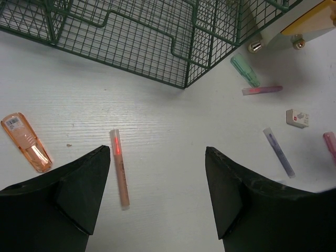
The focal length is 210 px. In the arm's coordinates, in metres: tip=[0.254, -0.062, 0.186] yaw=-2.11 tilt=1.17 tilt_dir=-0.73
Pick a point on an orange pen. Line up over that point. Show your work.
Orange pen: pixel (120, 168)
Going straight down, the gripper lands at: (114, 165)
Gap right in the picture ≈ 0.008 m
Gap up in the picture ≈ -0.003 m
Picture right, in the arm's axes = (cos(yaw), sin(yaw)) = (cos(-2.11), sin(-2.11)) = (-0.513, -0.858)
Picture up, in the arm's axes = (-sin(yaw), cos(yaw)) = (0.858, -0.513)
Move = gap right · picture right + gap up · picture up = 0.008 · (-0.513, -0.858) + (-0.003) · (0.858, -0.513) = (-0.007, -0.005) m
New position = tip + move = (0.254, -0.062) + (-0.007, -0.005) = (0.247, -0.067) m
Length of the move = √((-0.007)² + (-0.005)²) = 0.009 m
Lined up before the move (within 0.02 m)? 0.009 < 0.02, so yes
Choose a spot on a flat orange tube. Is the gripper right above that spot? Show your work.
Flat orange tube: pixel (27, 141)
Going straight down, the gripper lands at: (114, 165)
Gap right in the picture ≈ -0.116 m
Gap up in the picture ≈ 0.026 m
Picture right, in the arm's axes = (cos(yaw), sin(yaw)) = (cos(-2.11), sin(-2.11)) = (-0.513, -0.858)
Picture up, in the arm's axes = (-sin(yaw), cos(yaw)) = (0.858, -0.513)
Move = gap right · picture right + gap up · picture up = -0.116 · (-0.513, -0.858) + 0.026 · (0.858, -0.513) = (0.082, 0.086) m
New position = tip + move = (0.254, -0.062) + (0.082, 0.086) = (0.336, 0.024) m
Length of the move = √(0.082² + 0.086²) = 0.119 m
Lined up (within 0.02 m)? 0.119 ≥ 0.02, so no
